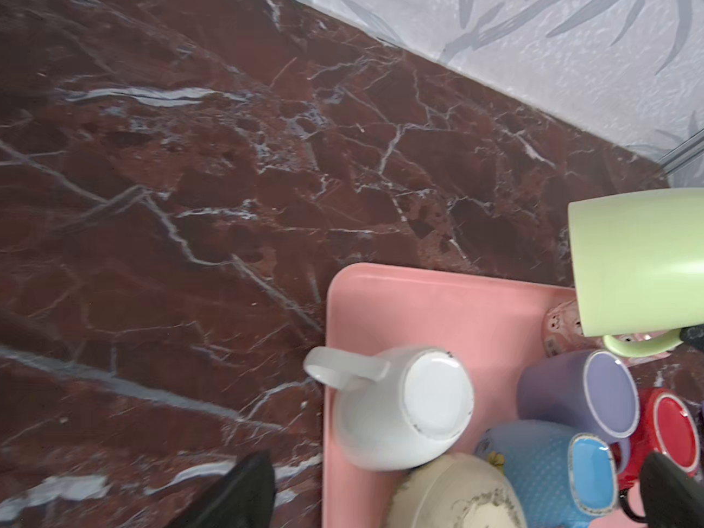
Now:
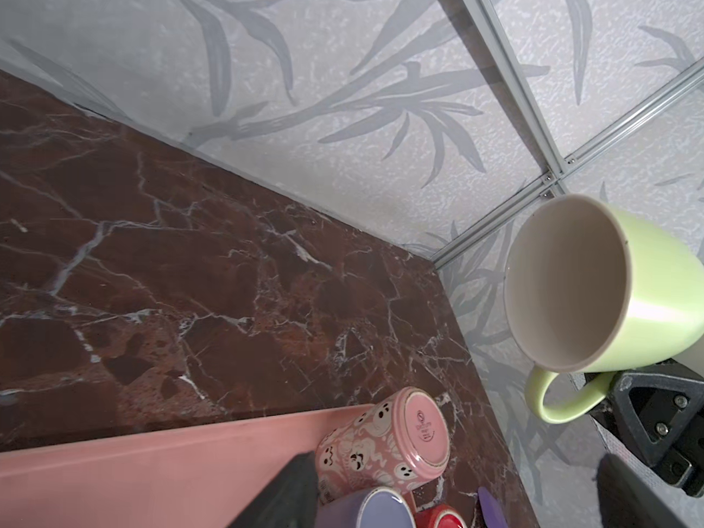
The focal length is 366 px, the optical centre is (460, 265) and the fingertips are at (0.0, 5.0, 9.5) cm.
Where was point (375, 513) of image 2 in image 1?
[600, 368]
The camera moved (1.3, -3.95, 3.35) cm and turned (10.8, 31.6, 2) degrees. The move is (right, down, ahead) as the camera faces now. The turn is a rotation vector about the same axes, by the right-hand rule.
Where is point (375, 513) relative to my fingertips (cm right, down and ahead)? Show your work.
Match in image 1: (600, 368)
Lens distortion: small, but non-square pixels can throw off triangulation
Depth ~ 30.4 cm
Right of the camera ~ -7.0 cm
Down from the camera ~ 19.3 cm
Offset = (right, down, depth) - fingertips = (-7.0, 19.3, 30.4) - (0.0, 5.0, 9.5) = (-7.0, 14.3, 20.9) cm
Between the fingers? no
